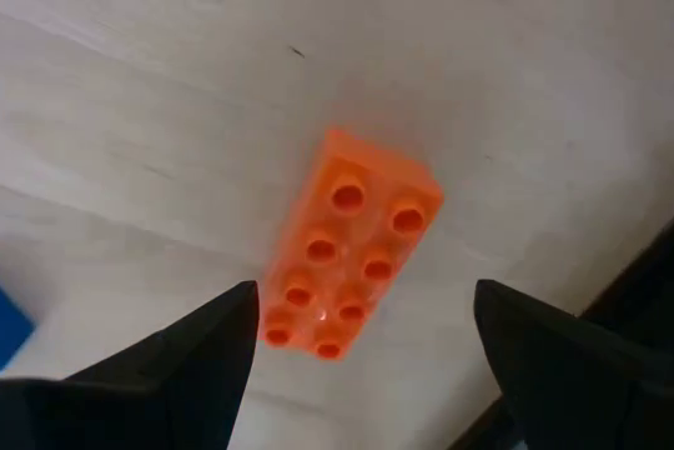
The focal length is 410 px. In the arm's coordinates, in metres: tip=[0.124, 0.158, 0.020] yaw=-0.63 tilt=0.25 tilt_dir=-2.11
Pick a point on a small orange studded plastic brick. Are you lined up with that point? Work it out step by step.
Small orange studded plastic brick: at (367, 206)
Where the gripper would land: (363, 277)
Offset right in the picture ≈ 0.000 m
Offset up in the picture ≈ 0.021 m
Picture right, in the arm's axes = (cos(yaw), sin(yaw)) = (cos(-0.63), sin(-0.63)) = (0.808, -0.589)
Picture up, in the arm's axes = (-sin(yaw), cos(yaw)) = (0.589, 0.808)
Move = offset right × picture right + offset up × picture up = 0.000 × (0.808, -0.589) + 0.021 × (0.589, 0.808) = (0.012, 0.017) m
Target = tip + move = (0.124, 0.158) + (0.012, 0.017) = (0.136, 0.175) m
Distance to move = √(0.012² + 0.017²) = 0.021 m
Lined up (within 0.02 m)? 0.021 ≥ 0.02, so no
